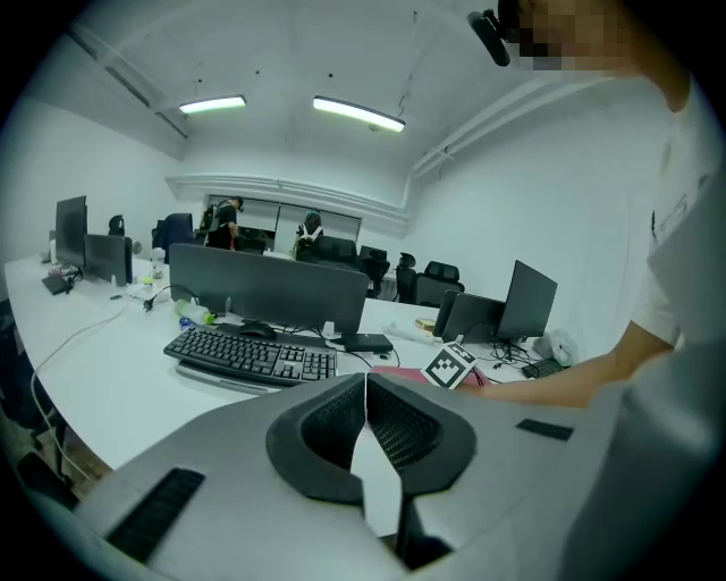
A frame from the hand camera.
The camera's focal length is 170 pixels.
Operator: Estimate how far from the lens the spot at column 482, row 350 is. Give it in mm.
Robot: 738 millimetres
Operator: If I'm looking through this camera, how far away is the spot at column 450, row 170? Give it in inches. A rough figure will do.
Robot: 90 inches
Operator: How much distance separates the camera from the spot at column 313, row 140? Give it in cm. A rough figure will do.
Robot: 246 centimetres
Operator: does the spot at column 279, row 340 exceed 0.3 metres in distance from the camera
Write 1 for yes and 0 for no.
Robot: 1
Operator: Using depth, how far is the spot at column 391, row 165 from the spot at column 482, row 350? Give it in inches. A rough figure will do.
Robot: 133 inches
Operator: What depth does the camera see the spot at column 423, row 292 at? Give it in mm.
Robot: 1749 millimetres
